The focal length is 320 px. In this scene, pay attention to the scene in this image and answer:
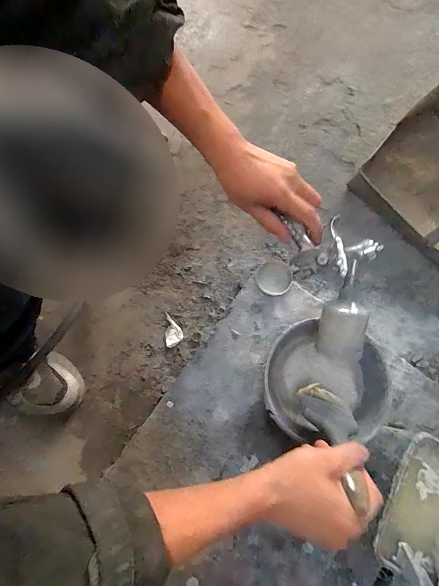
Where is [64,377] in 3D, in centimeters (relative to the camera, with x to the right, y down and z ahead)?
(-25.2, 13.8, 51.7)

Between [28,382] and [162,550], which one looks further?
[28,382]

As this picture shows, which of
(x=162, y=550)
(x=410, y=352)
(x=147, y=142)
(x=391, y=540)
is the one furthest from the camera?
(x=147, y=142)

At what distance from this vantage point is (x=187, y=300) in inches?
23.97

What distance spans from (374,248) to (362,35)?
0.686 meters

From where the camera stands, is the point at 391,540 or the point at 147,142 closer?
the point at 391,540

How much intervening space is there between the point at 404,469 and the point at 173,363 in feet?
1.208

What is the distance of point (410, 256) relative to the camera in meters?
0.622

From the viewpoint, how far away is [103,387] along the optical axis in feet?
1.821

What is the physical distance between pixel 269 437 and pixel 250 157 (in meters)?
0.388

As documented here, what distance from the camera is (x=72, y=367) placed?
0.550 meters

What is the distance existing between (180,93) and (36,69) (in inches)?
18.45

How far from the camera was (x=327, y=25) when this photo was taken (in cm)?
75.5

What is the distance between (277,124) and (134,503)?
71.7 cm

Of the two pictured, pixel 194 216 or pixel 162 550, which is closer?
pixel 162 550

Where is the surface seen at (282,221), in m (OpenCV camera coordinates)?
(0.075, -0.086, 0.382)

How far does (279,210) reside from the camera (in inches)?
14.77

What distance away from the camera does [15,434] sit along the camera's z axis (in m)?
0.520

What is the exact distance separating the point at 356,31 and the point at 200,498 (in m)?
0.979

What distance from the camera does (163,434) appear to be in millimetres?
479

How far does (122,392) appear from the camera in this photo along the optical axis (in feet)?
1.820

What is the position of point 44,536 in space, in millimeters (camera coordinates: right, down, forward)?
(-122, 169, 221)

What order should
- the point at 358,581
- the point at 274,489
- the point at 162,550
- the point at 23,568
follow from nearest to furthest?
1. the point at 23,568
2. the point at 162,550
3. the point at 274,489
4. the point at 358,581
